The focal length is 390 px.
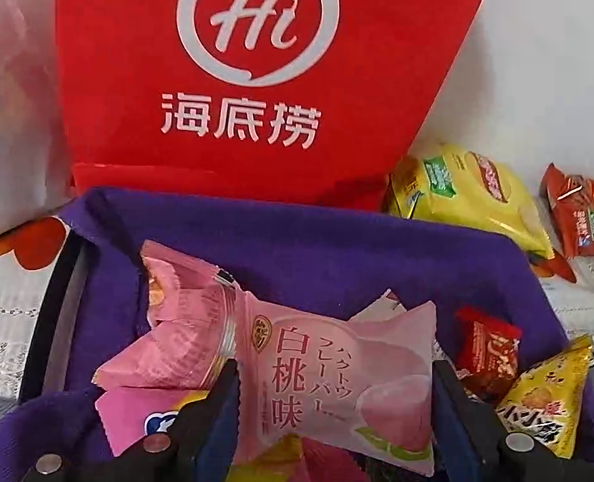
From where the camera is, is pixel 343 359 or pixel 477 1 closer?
pixel 343 359

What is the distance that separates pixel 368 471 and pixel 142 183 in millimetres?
220

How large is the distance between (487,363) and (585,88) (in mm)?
350

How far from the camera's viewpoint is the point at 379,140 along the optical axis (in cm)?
23.4

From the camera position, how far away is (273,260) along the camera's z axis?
0.843 ft

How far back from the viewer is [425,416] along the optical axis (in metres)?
0.098

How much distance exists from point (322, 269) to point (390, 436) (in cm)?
16.5

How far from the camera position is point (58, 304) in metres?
0.183

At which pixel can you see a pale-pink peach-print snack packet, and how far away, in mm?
(345, 380), 106 mm

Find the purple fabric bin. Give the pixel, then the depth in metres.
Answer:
(320, 242), 0.265 metres

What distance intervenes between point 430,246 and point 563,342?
127 mm

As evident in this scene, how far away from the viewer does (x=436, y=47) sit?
0.616 feet

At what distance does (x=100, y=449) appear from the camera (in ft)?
0.491

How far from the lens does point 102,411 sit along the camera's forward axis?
0.459 feet

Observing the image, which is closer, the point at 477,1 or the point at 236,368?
the point at 236,368

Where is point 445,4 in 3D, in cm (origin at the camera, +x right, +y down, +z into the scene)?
(7.5, -13.0, 16.7)

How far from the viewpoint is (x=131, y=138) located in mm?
218

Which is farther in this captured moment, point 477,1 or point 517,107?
point 517,107

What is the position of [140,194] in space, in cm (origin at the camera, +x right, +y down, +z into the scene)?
(-10.1, -3.1, 23.2)
